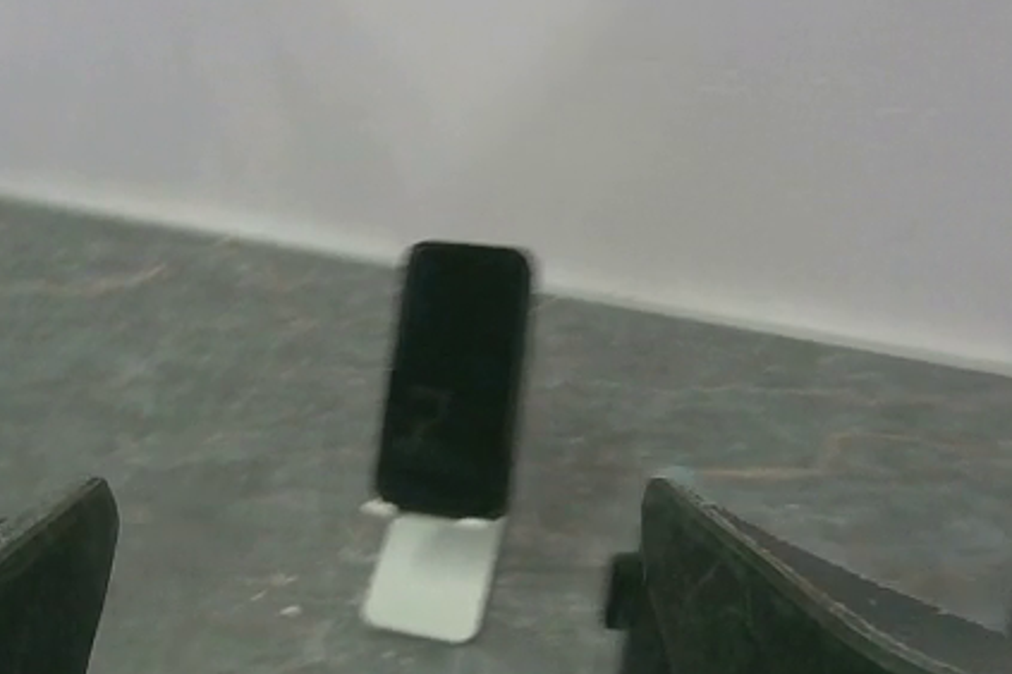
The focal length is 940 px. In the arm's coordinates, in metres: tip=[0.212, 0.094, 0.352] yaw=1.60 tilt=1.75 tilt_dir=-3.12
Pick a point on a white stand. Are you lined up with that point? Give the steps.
White stand: pixel (431, 581)
Going straight down, the gripper lands: below the picture
Error right in the picture ≈ 0.010 m
Error up in the picture ≈ 0.243 m
Picture right, in the arm's axes = (cos(yaw), sin(yaw)) = (cos(1.60), sin(1.60)) = (-0.029, 1.000)
Picture up, in the arm's axes = (-sin(yaw), cos(yaw)) = (-1.000, -0.029)
Move = error right * picture right + error up * picture up = 0.010 * (-0.029, 1.000) + 0.243 * (-1.000, -0.029) = (-0.243, 0.003) m
New position = tip + move = (0.212, 0.094) + (-0.243, 0.003) = (-0.031, 0.097) m
Distance to move = sqrt((-0.243)^2 + 0.003^2) = 0.243 m
Lined up (within 0.02 m)? 0.243 >= 0.02, so no
